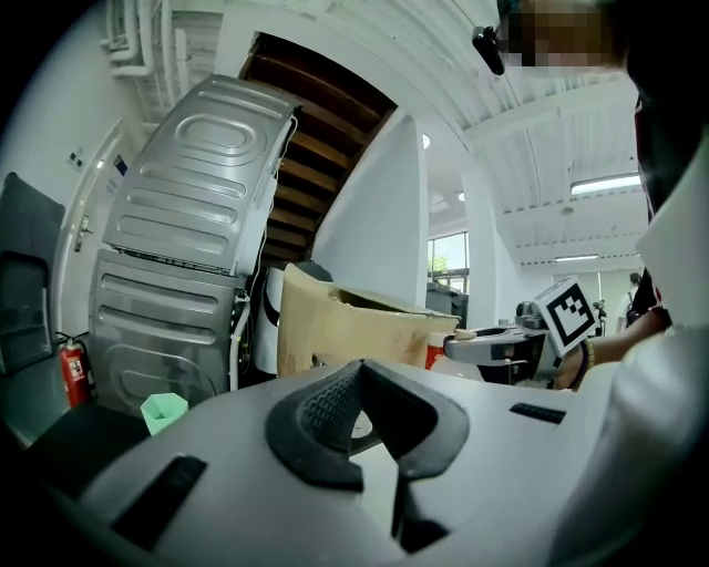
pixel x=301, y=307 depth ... 45.8 cm
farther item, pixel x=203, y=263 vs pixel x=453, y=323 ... Pixel x=453, y=323
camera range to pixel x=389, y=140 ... 130.6 cm
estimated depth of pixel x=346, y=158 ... 143.8 cm
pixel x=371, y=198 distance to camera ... 137.2 cm
